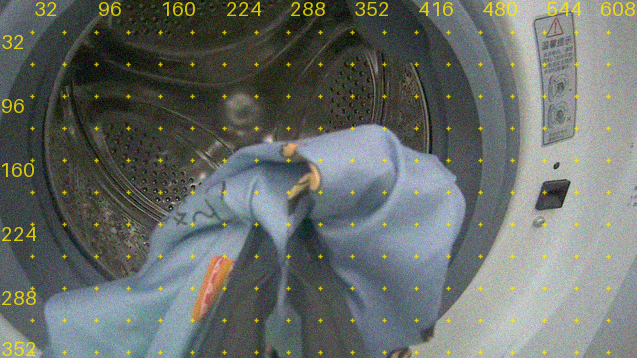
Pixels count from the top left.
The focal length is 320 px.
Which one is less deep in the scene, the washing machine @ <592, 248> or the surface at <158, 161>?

washing machine @ <592, 248>

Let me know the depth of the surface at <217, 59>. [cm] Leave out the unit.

45.6

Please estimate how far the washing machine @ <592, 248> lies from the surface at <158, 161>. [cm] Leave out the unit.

55.4

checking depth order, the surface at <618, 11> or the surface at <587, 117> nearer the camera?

surface at <618, 11>

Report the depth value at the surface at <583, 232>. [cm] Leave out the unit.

25.5

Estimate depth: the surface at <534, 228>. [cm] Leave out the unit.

25.5

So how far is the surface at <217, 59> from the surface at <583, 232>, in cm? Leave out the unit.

45.7

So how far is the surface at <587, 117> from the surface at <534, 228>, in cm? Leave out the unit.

8.7

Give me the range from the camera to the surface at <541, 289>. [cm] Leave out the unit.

27.5

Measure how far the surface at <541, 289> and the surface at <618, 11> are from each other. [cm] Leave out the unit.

20.6

